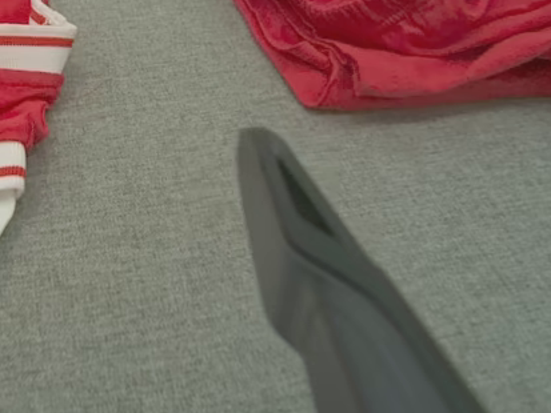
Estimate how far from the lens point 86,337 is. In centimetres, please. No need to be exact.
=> Maybe 18 centimetres.
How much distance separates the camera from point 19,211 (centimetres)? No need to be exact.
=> It's 20 centimetres away.
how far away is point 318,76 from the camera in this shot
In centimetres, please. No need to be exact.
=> It's about 26 centimetres away.
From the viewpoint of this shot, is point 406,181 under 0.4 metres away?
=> yes
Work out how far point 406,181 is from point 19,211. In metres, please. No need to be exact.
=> It's about 0.13 metres.
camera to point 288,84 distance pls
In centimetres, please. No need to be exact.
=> Around 26 centimetres.
